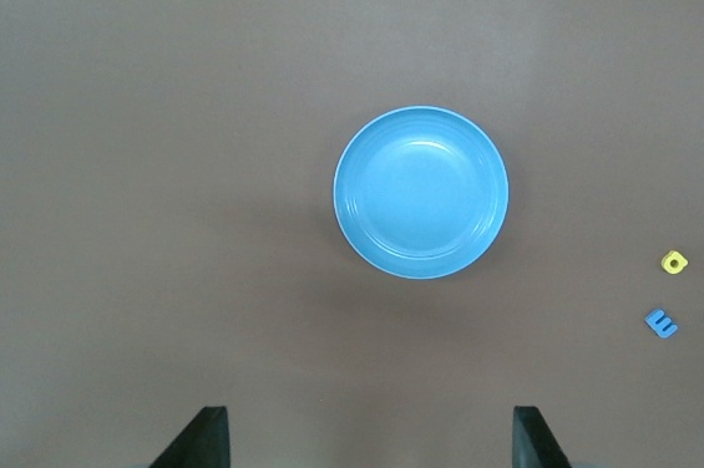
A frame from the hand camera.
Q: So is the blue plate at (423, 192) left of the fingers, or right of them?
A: Right
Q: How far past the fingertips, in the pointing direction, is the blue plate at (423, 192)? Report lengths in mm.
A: 405 mm
